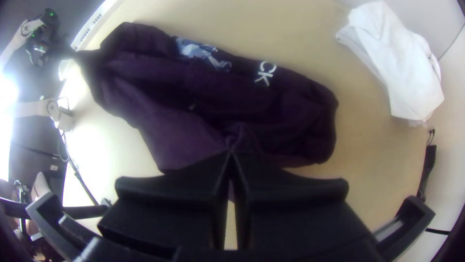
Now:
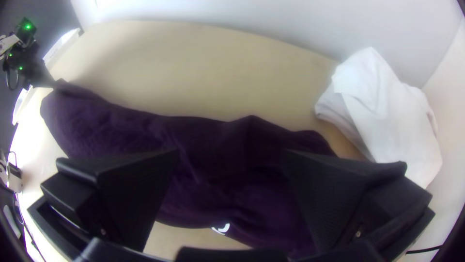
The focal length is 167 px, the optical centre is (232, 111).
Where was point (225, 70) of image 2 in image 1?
[270, 8]
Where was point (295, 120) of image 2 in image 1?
[321, 41]
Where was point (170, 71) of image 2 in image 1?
[228, 9]
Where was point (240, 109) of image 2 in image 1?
[282, 31]
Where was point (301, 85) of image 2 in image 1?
[326, 21]
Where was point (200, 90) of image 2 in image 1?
[253, 20]
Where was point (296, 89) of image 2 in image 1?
[322, 23]
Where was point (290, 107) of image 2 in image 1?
[318, 33]
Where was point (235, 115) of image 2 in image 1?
[279, 34]
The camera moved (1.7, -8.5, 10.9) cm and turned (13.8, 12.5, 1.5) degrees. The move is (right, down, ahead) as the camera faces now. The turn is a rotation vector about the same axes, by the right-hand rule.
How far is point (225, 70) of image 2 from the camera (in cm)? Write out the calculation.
In image 1: (270, 8)
Lens distortion: too large to triangulate
Depth by eye ≈ 29.3 cm
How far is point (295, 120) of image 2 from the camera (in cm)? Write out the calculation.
In image 1: (321, 41)
Lens distortion: too large to triangulate
Depth by eye ≈ 24.0 cm
